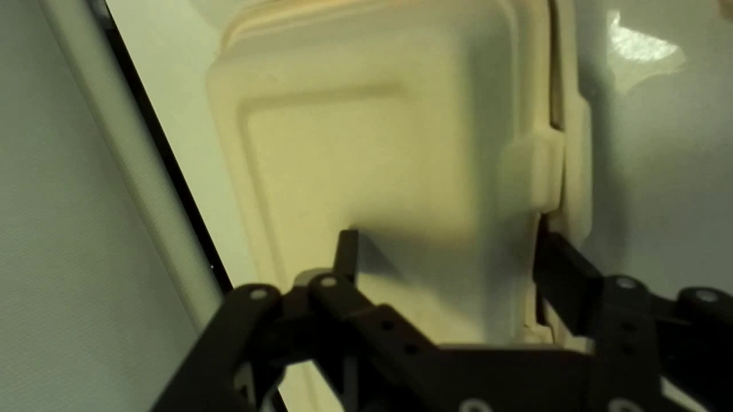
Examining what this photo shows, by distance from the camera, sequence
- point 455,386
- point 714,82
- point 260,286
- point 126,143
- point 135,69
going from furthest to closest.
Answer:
point 126,143, point 135,69, point 714,82, point 260,286, point 455,386

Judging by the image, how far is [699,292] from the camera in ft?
0.374

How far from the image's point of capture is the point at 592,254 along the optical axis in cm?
19.0

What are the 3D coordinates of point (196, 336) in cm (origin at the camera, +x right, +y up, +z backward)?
(-17.1, -12.7, -41.6)

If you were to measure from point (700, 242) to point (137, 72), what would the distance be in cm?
38.5

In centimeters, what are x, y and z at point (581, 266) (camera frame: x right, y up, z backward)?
(6.7, -1.9, -13.2)

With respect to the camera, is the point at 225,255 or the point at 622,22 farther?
the point at 225,255

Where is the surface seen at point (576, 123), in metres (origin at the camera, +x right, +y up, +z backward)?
(0.072, 0.030, -0.147)

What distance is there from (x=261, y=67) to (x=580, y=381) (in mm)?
131

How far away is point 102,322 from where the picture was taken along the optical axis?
0.355 metres

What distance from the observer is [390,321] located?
9.5cm

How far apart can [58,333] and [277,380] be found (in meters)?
0.311

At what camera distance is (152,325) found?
0.386 meters

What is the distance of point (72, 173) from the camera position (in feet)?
1.160

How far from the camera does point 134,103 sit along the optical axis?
1.285 feet

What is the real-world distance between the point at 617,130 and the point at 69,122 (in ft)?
1.323

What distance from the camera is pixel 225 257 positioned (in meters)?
0.346

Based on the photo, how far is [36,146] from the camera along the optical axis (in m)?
0.337

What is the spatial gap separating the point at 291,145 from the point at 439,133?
2.25 inches

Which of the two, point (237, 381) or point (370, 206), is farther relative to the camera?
point (370, 206)

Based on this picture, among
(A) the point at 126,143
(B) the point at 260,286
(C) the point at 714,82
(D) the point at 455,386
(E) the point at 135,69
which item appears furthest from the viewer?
(A) the point at 126,143

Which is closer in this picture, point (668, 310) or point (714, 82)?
point (668, 310)

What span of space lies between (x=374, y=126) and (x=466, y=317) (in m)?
0.075
